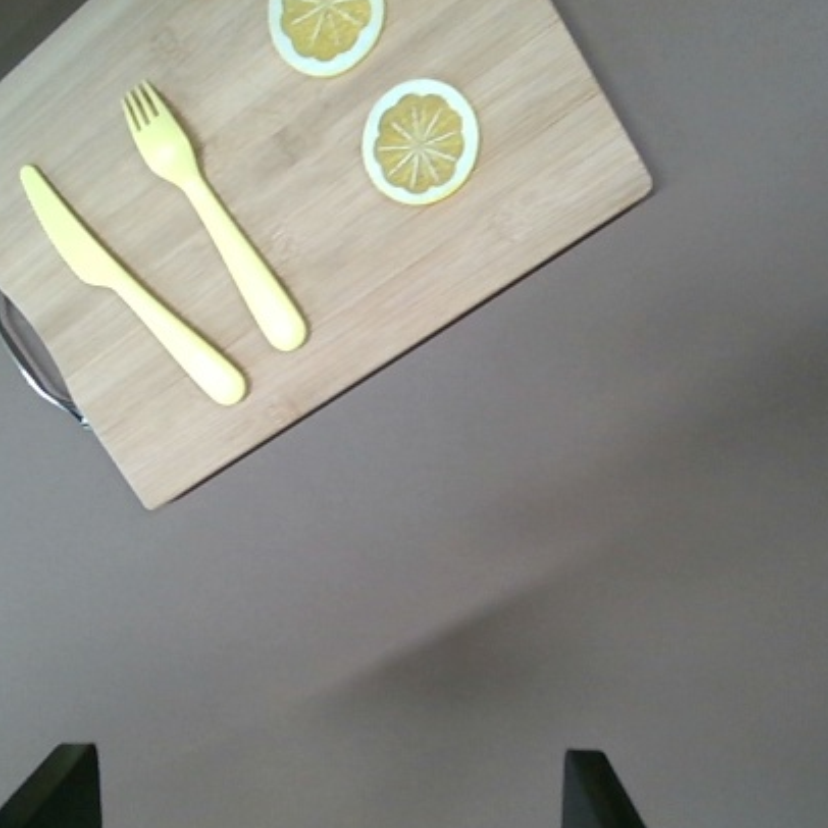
Right now, the cutting board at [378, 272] is 30.1 cm from the gripper tips.
